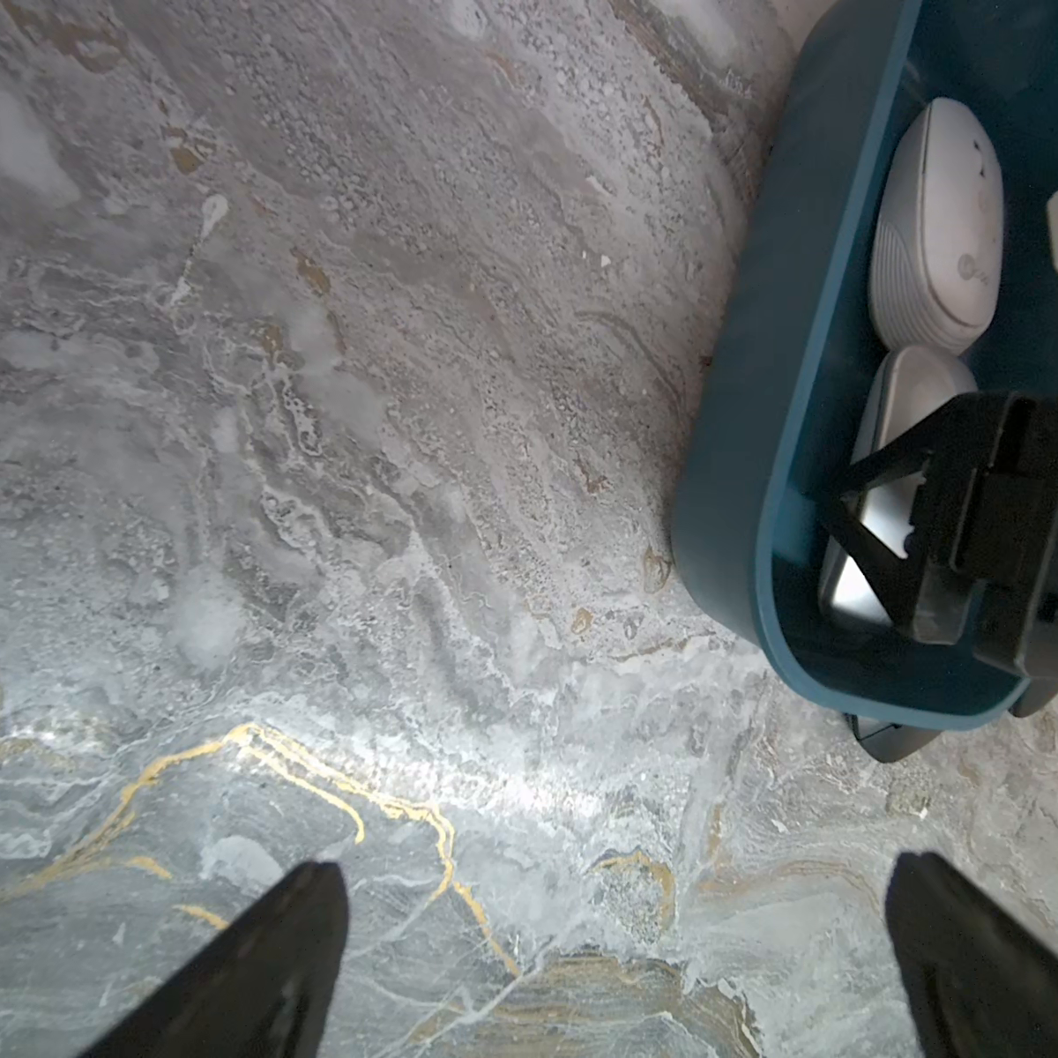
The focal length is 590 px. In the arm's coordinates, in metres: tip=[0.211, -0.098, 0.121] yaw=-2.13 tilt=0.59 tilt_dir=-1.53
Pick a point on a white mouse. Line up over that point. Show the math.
White mouse: pixel (935, 280)
Where the gripper would land: (452, 663)
Error right in the picture ≈ 0.168 m
Error up in the picture ≈ 0.119 m
Picture right, in the arm's axes = (cos(yaw), sin(yaw)) = (cos(-2.13), sin(-2.13)) = (-0.531, -0.848)
Picture up, in the arm's axes = (-sin(yaw), cos(yaw)) = (0.848, -0.531)
Move = error right × picture right + error up × picture up = 0.168 × (-0.531, -0.848) + 0.119 × (0.848, -0.531) = (0.012, -0.206) m
Target = tip + move = (0.211, -0.098) + (0.012, -0.206) = (0.223, -0.304) m
Distance to move = √(0.012² + (-0.206)²) = 0.206 m
Lined up to begin with (within 0.02 m)? 0.206 ≥ 0.02, so no
